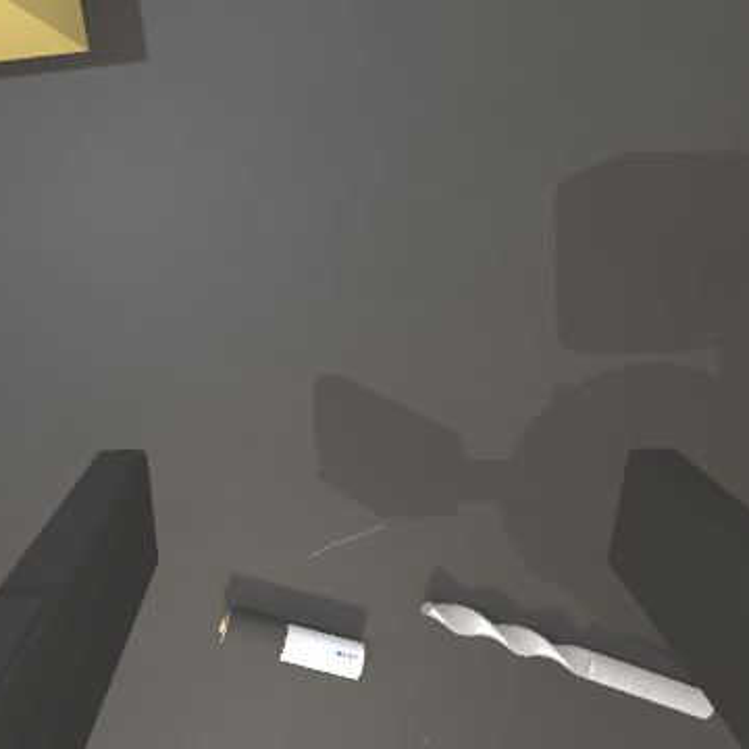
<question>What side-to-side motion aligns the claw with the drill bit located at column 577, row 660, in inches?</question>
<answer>right: 2.8</answer>
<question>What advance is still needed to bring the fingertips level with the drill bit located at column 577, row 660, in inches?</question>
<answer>2.7</answer>
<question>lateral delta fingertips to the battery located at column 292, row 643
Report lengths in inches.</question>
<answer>left: 0.7</answer>
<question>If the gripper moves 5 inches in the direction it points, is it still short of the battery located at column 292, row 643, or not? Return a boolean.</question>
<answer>false</answer>
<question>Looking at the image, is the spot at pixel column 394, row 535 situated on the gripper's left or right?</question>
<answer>right</answer>
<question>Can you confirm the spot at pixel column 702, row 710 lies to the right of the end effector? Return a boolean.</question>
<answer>true</answer>
